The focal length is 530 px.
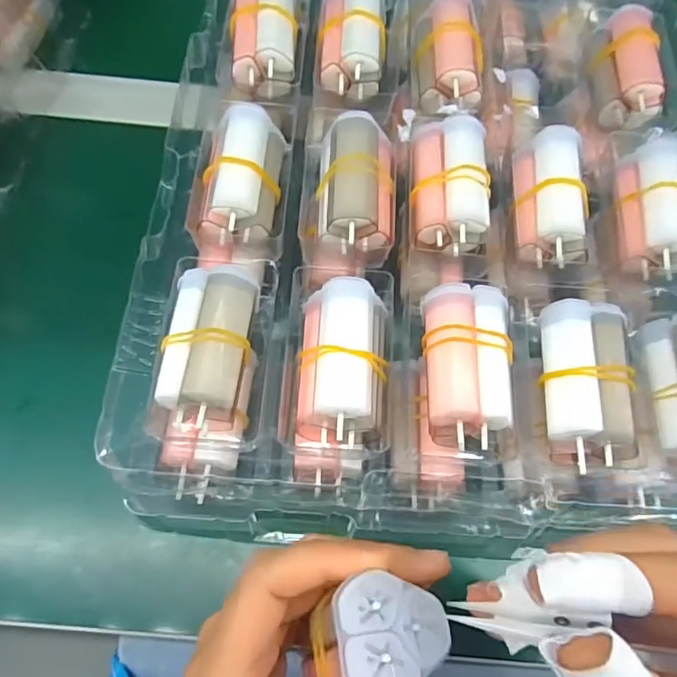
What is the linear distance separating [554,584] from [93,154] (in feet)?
1.23

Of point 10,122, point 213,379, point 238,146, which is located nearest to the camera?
point 213,379

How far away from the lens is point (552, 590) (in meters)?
0.13

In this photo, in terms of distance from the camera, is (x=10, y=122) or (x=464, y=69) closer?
(x=464, y=69)

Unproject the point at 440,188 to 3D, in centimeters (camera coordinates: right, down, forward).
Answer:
(4.8, -7.0, 26.0)

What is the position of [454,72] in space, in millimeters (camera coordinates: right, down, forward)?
(61, -139, 295)

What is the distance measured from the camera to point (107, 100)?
37.4 centimetres

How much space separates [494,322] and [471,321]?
0.01m

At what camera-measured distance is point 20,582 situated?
0.23 metres

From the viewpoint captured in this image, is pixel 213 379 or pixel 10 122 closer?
pixel 213 379

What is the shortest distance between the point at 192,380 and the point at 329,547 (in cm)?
8.4

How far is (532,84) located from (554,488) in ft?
0.81

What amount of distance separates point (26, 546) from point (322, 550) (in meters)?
0.16

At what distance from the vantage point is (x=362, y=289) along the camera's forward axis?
231 mm

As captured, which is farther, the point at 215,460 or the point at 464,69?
the point at 464,69

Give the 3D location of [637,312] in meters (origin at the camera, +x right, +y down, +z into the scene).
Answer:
(0.157, -0.013, 0.284)

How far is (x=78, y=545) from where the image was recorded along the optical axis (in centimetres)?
24.0

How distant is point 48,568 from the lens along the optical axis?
0.769 feet

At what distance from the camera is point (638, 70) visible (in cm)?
30.4

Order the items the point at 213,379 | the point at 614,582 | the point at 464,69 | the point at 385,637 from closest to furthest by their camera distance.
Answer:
the point at 614,582 < the point at 385,637 < the point at 213,379 < the point at 464,69

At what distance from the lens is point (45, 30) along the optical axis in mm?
364

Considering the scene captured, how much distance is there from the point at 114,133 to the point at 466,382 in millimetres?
311

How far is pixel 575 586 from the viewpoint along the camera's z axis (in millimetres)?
129
